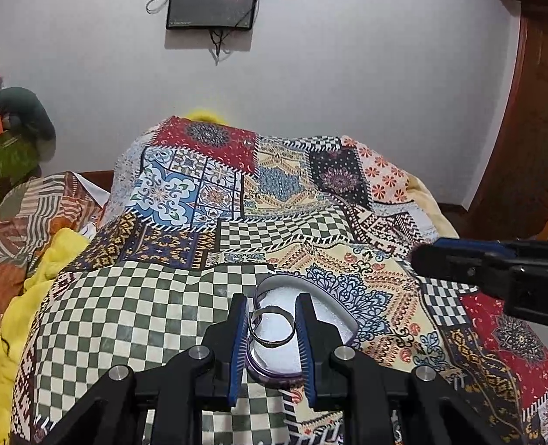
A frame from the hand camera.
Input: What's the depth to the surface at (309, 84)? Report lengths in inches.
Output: 48.5in
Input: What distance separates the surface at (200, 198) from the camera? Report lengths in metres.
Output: 0.464m
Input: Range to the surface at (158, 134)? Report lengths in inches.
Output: 21.3in
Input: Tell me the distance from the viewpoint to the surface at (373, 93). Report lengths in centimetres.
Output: 129.8cm
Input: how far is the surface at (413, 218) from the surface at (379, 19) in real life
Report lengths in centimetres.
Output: 120.4cm
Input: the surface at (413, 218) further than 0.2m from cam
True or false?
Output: true
